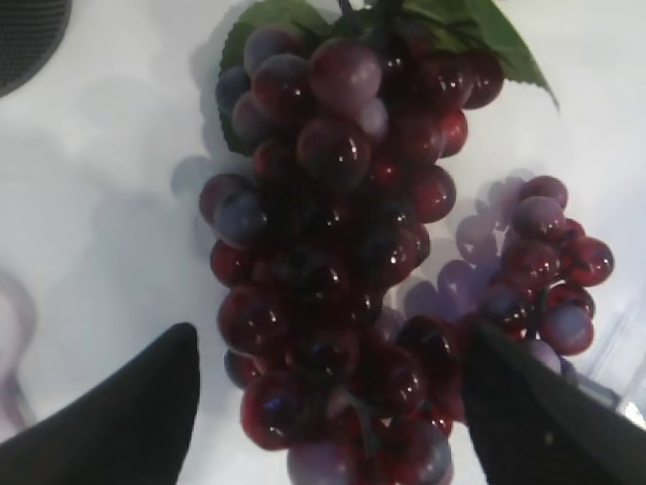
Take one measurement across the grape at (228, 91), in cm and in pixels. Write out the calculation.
Real span ≈ 1.5 cm
Edges: (218, 107), (244, 70)
Span in the image = √((244 − 218)² + (107 − 70)²) = 45 px
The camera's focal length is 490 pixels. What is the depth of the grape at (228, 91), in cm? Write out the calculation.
Distance from the camera = focal length × real span / span in the image = 490 × 1.5 / 45 = 16.3 cm
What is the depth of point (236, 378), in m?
0.149
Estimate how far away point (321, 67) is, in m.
0.121
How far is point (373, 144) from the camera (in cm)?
13.4
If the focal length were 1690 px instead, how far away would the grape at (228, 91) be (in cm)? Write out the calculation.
Distance from the camera = focal length × real span / span in the image = 1690 × 1.5 / 45 = 56.3 cm
